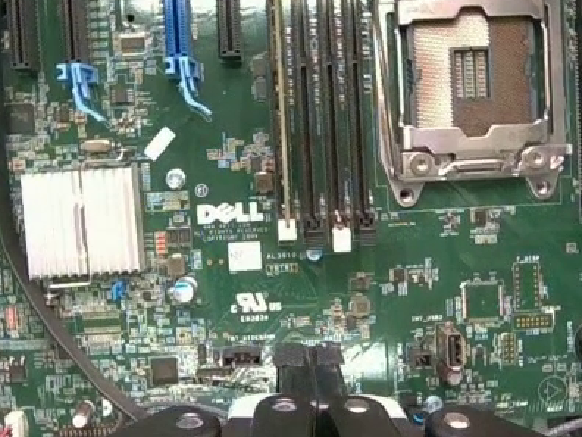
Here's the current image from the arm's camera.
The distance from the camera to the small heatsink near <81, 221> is 22.5 cm.
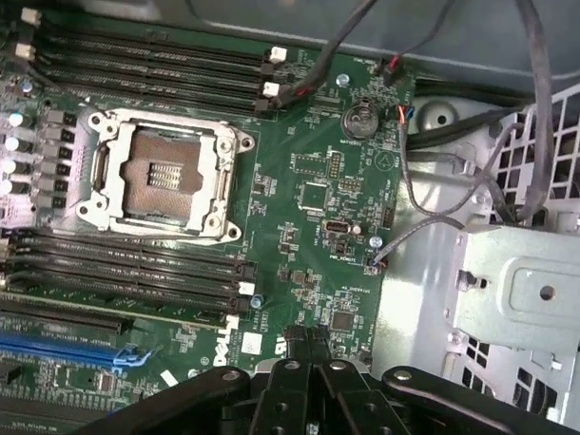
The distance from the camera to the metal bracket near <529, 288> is 15.1 cm.
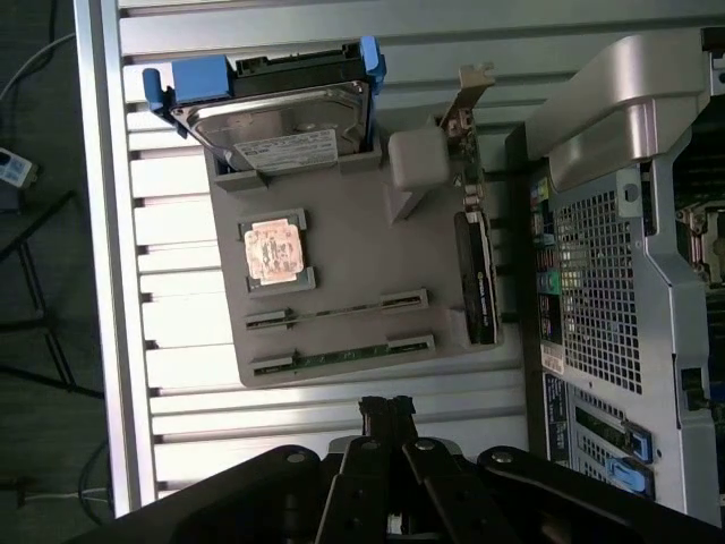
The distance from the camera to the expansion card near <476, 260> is 29.1 cm.
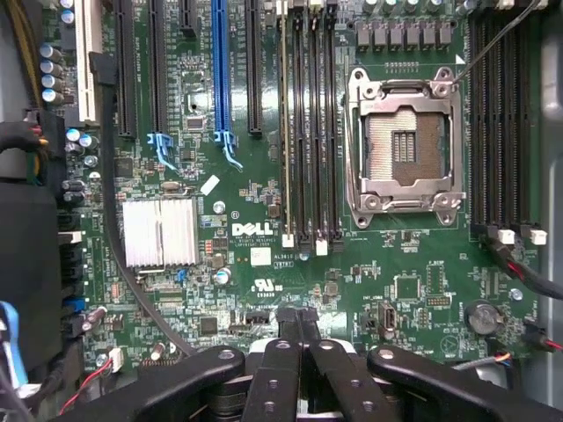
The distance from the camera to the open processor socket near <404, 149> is 22.3 cm.
